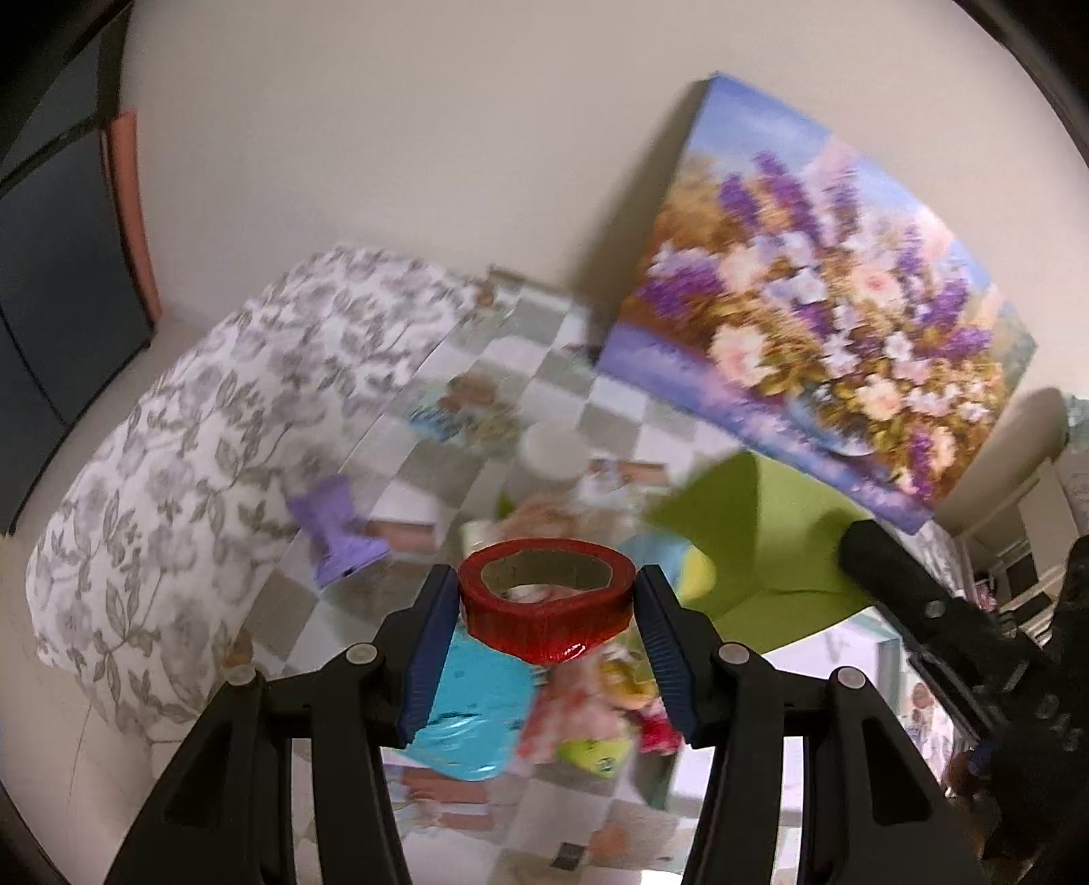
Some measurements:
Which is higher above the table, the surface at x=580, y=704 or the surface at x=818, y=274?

The surface at x=818, y=274.

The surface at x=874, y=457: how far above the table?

71 mm.

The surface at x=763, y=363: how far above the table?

97 mm.

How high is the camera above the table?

319 mm.

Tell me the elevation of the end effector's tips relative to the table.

195 mm.

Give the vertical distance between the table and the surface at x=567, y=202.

146 mm.

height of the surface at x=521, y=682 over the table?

83 mm.

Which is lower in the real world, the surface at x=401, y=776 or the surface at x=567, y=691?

The surface at x=401, y=776.

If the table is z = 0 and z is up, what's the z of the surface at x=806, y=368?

119 mm.

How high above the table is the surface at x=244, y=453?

0 mm.

